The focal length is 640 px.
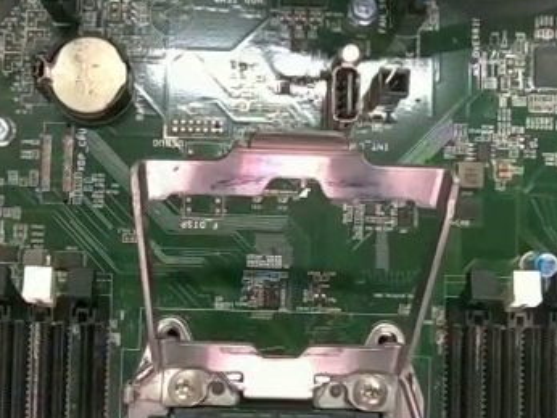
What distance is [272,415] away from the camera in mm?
158

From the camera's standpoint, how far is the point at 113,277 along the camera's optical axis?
164 millimetres

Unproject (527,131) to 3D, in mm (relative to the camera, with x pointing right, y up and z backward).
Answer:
(67, 21, -175)

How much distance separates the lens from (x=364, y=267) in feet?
0.551

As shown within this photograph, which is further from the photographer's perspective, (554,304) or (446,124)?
(446,124)

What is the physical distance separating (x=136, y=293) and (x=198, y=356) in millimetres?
23

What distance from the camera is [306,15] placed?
0.176 metres

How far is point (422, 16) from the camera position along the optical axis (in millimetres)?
168

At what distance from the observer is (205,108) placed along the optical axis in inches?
6.74

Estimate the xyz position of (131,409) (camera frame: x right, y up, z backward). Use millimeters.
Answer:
(-38, -51, -158)

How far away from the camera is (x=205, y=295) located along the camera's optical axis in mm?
165

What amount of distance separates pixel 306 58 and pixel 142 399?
3.91 inches

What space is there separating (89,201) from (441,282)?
95 millimetres

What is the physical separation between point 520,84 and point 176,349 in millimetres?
116

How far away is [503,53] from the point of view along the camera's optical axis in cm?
17.7

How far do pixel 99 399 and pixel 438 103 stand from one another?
0.119m

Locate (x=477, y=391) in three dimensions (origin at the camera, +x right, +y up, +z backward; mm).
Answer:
(51, -47, -163)

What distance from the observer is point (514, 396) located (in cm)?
16.2

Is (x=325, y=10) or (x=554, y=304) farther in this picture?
(x=325, y=10)

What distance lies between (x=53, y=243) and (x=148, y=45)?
0.058 m
